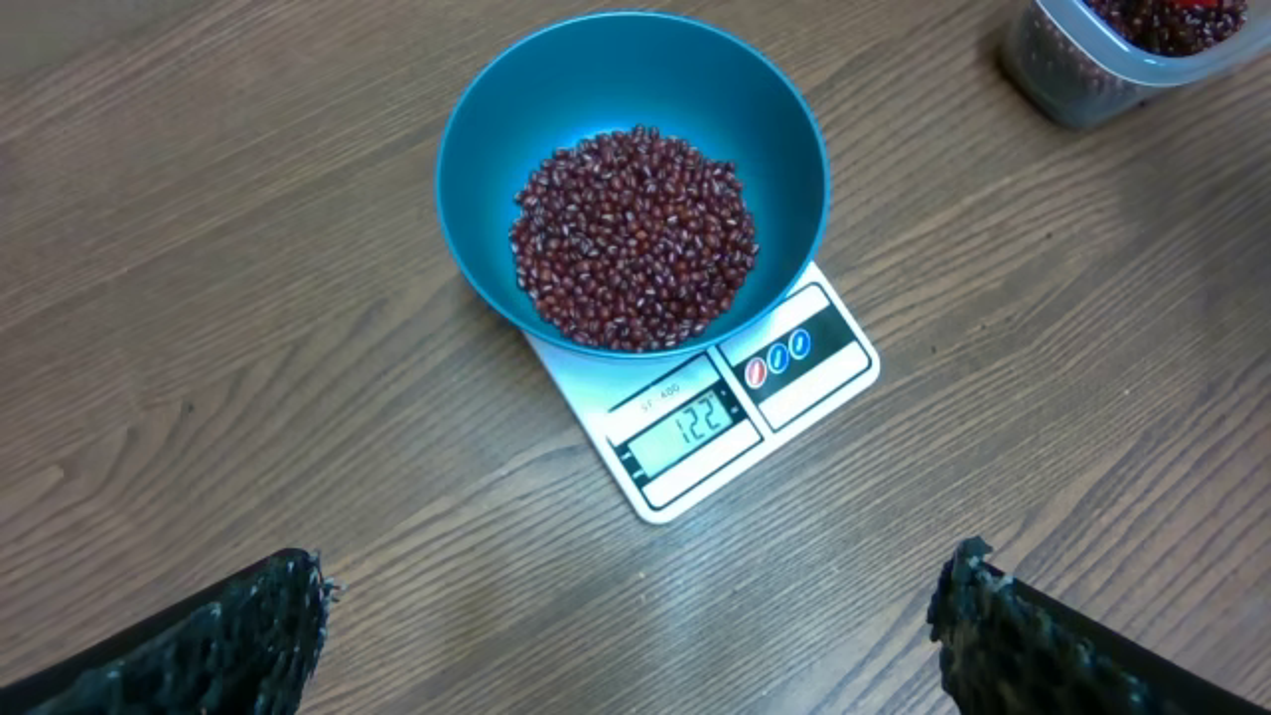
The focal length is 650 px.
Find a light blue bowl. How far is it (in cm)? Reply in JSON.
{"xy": [616, 70], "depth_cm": 32.2}
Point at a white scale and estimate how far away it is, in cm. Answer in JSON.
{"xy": [686, 418], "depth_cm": 33.1}
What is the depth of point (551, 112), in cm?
32.8
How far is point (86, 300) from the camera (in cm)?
36.4
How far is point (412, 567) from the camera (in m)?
0.325
